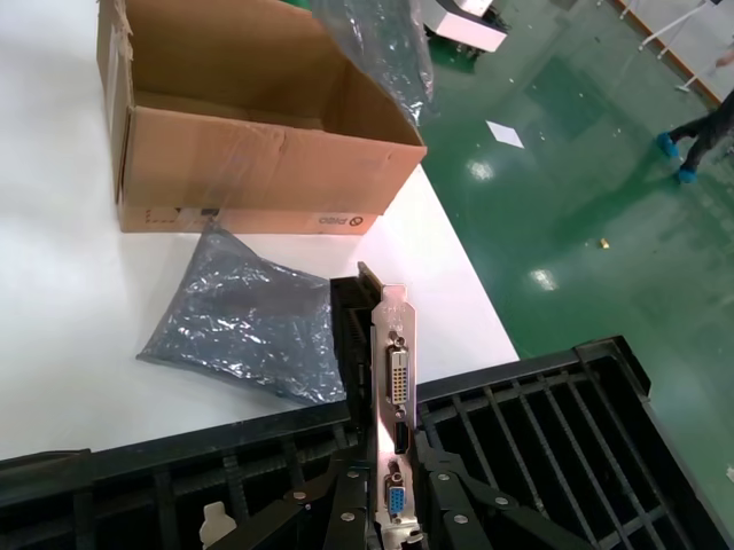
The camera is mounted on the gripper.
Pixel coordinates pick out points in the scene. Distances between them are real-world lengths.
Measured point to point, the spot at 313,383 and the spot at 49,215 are 12.1 inches apart.
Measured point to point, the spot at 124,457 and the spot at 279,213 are 13.2 inches apart.
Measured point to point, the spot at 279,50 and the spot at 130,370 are 17.7 inches apart.
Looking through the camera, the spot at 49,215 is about 17.2 inches away.
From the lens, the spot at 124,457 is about 9.2 inches away.
